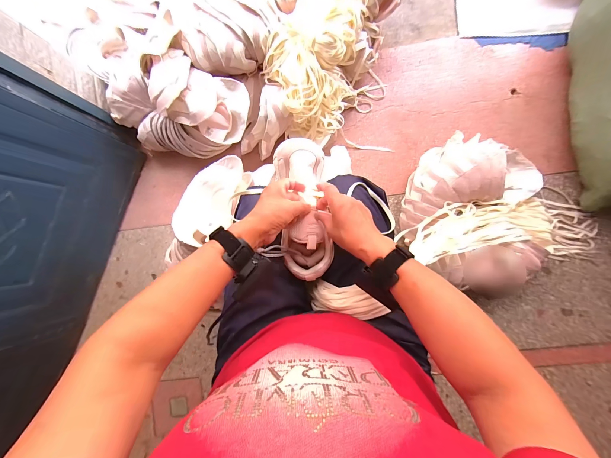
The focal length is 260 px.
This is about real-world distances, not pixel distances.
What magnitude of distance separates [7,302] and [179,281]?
76.7cm

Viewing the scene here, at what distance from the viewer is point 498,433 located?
207 millimetres

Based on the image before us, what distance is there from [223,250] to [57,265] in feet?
2.552

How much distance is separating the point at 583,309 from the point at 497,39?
2.969 feet

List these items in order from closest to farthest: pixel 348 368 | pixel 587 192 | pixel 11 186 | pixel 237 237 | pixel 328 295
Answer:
pixel 348 368 < pixel 237 237 < pixel 328 295 < pixel 11 186 < pixel 587 192

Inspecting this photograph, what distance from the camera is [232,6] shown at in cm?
66.6

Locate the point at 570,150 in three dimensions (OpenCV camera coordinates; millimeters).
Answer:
(820, -243, 803)

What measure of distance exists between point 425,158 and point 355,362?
68.9cm

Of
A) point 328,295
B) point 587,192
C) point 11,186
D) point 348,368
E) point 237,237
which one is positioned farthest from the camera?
point 587,192

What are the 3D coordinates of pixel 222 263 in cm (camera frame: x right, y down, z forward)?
(-10.0, 4.2, 31.4)

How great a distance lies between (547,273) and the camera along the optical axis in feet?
2.666

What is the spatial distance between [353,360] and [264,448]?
117 millimetres

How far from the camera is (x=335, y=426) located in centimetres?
15.8

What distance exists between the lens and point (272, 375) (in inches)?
8.23

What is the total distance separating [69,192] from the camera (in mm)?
728

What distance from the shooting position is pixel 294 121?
0.798 metres

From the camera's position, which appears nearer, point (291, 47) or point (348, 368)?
point (348, 368)

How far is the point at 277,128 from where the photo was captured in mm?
774

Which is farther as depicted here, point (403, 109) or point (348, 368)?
point (403, 109)

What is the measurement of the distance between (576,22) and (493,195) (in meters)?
0.569

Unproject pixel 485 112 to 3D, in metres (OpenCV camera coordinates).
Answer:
(0.591, -0.383, 0.852)

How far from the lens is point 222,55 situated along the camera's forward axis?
2.248ft

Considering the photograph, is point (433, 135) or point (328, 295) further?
point (433, 135)
